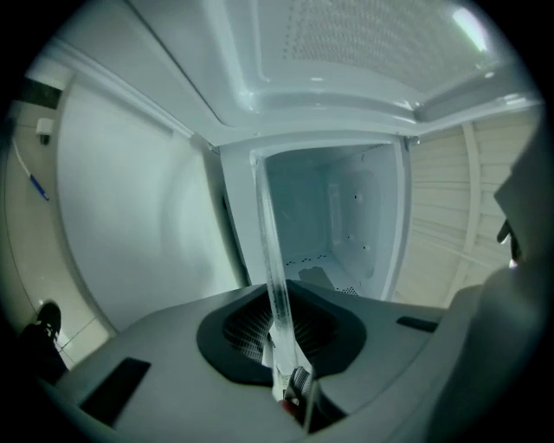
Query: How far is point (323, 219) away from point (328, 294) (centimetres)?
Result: approx. 31 centimetres
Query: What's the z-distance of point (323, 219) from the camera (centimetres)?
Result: approx. 37 centimetres
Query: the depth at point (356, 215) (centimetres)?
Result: approx. 25 centimetres
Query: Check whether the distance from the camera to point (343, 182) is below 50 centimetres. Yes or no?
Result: yes
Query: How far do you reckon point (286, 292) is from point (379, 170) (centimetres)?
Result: approx. 21 centimetres
